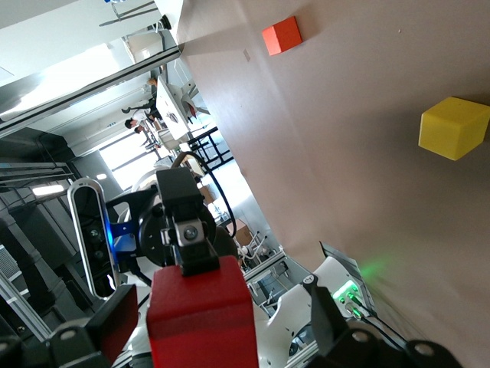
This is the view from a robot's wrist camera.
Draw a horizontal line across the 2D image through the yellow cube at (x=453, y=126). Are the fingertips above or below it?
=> below
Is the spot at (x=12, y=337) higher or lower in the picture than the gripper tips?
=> lower
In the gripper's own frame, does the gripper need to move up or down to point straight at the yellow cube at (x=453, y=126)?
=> up
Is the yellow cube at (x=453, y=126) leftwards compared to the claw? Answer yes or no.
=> no
